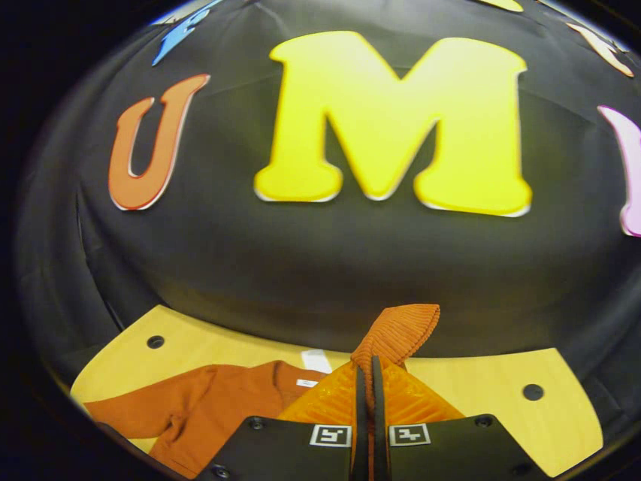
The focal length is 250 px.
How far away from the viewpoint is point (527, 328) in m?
0.311

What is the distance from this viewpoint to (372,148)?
26.3cm

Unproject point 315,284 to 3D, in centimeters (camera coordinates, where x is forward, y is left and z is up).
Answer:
(34.8, 0.8, -7.3)

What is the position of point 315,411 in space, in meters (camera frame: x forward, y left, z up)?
(0.076, 0.007, -0.079)

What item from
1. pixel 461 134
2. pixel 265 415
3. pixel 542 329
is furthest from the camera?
pixel 542 329

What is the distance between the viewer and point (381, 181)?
27.2 centimetres

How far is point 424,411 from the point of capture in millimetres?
66

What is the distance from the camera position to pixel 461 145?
0.759 feet

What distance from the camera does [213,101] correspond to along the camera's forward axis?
29.6cm

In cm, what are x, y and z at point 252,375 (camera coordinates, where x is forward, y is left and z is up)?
(38.3, 14.7, -28.6)

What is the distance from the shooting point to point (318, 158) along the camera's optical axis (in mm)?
283

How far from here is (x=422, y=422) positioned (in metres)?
0.060

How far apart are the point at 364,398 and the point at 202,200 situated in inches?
14.36

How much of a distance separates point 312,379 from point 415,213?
37.4 centimetres

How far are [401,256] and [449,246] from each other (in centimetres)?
6.4

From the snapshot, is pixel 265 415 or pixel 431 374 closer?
pixel 265 415

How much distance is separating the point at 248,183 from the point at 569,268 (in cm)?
53.5

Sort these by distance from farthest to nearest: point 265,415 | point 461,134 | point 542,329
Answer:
1. point 542,329
2. point 265,415
3. point 461,134

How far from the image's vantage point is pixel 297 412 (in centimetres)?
7.6

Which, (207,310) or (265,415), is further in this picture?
(207,310)

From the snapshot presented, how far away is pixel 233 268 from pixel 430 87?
409mm

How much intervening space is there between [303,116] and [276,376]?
1.584 ft
